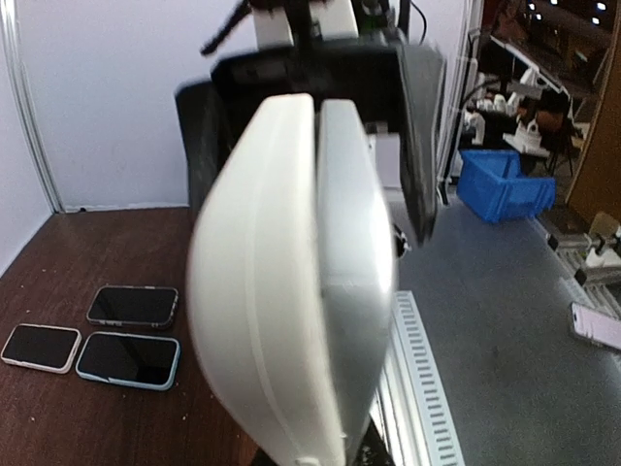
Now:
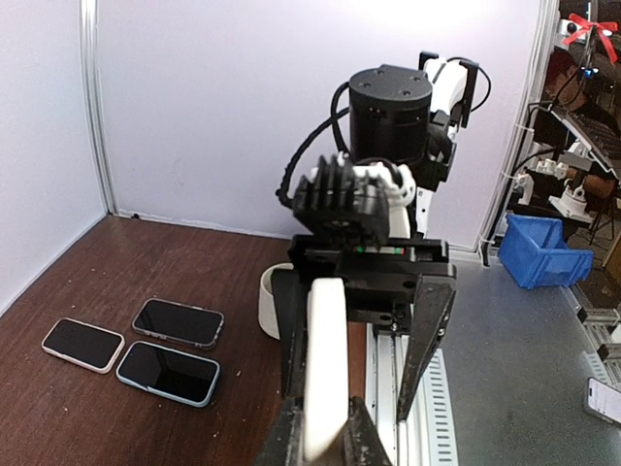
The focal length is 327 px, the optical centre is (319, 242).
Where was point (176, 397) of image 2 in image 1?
[138, 384]
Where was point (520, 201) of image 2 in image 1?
[473, 141]
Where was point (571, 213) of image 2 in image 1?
[527, 148]
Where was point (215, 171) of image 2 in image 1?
[154, 147]
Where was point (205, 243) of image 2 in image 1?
[152, 222]
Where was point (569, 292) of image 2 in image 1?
[535, 222]
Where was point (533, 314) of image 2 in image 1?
[502, 246]
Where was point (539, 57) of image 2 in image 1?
out of view
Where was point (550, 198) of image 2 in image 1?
[504, 136]
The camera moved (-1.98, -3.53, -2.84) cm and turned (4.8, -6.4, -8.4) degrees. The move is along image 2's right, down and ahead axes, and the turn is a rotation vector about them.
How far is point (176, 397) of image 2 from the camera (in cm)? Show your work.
Match in image 1: (138, 384)
Lens distortion: too large to triangulate
Estimated depth ≈ 37.9 cm
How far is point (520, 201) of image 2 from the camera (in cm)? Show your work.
Match in image 1: (473, 141)
Lens distortion: too large to triangulate
Estimated depth ≈ 106.9 cm
